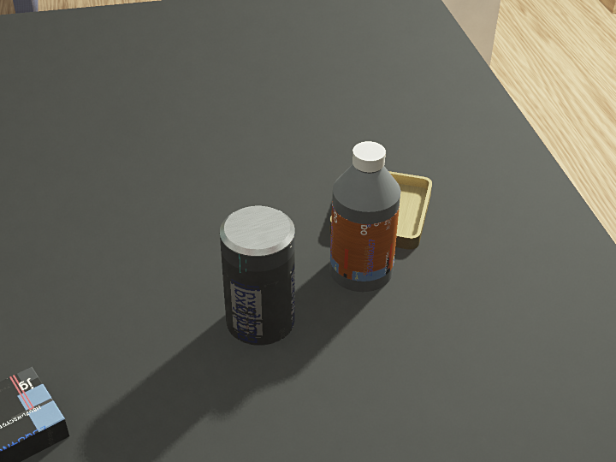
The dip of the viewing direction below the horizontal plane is 41 deg.
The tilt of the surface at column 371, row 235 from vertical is 0 deg.
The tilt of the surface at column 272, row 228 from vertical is 90 deg.
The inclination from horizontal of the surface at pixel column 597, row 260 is 0 deg.
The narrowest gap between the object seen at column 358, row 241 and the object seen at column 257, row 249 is 6 cm.
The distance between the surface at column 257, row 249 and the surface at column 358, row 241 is 13 cm.
